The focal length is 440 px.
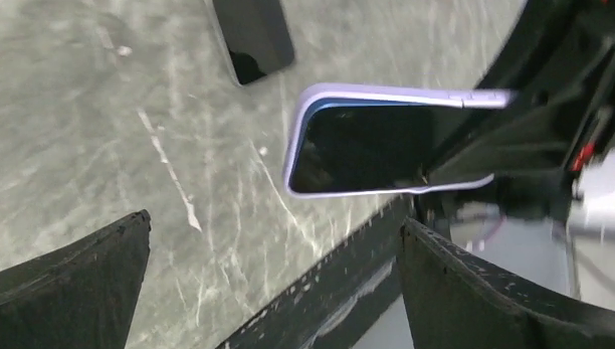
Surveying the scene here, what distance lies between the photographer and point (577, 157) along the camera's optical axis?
0.26 metres

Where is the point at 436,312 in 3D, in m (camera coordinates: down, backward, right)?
(0.034, -0.110, 0.032)

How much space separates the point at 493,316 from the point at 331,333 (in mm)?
410

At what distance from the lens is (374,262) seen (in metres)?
0.50

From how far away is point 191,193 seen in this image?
1.148 ft

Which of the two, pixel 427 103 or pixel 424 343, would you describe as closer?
pixel 424 343

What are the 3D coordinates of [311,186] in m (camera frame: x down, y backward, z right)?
(0.007, -0.254, 0.002)

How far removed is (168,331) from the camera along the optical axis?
34.9cm

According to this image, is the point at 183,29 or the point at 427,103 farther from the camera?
the point at 183,29

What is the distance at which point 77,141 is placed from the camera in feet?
0.96

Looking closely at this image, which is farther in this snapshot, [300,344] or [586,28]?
[300,344]

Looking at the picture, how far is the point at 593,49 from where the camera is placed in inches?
7.93

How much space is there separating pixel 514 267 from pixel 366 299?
369mm

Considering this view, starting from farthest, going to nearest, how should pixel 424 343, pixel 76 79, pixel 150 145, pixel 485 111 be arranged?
1. pixel 150 145
2. pixel 76 79
3. pixel 485 111
4. pixel 424 343

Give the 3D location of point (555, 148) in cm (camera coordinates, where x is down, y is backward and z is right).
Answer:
(-1.5, -25.5, 14.3)

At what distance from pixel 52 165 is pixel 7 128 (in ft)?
0.12

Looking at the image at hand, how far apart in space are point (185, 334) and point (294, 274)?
12.0cm

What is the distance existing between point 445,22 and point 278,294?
388 mm

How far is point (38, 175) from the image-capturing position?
278mm

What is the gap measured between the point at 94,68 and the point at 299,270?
0.26 meters

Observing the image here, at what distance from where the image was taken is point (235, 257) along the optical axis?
15.10 inches

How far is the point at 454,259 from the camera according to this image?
104 mm

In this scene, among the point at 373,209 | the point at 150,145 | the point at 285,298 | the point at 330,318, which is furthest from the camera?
the point at 373,209
